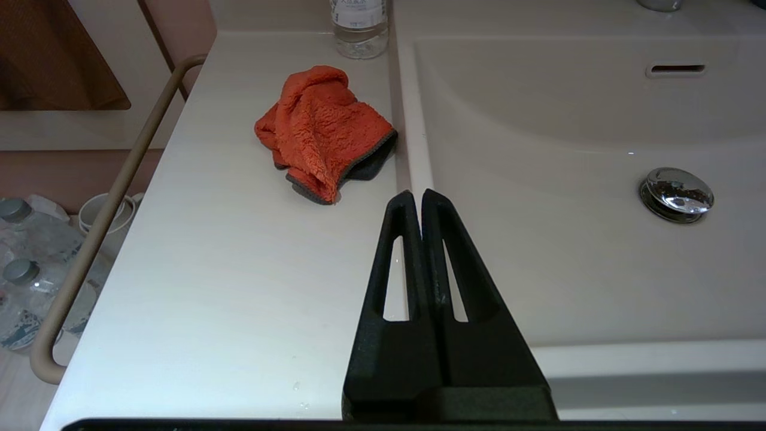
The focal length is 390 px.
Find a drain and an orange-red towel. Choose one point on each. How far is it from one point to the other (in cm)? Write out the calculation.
Drain: pixel (677, 195), depth ≈ 41.3 cm
Orange-red towel: pixel (328, 138), depth ≈ 32.5 cm
Gap in the image plane ≈ 35.9 cm
Depth gap = 41.3 - 32.5 = 8.8 cm
Distance = sqrt(gap in the image plane^2 + depth gap^2) = sqrt(35.9^2 + 8.8^2) = 37.0 cm
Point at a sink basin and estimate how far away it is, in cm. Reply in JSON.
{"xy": [554, 108], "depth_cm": 44.8}
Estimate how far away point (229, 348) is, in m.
0.26
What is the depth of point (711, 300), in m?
0.34
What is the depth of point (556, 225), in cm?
38.8
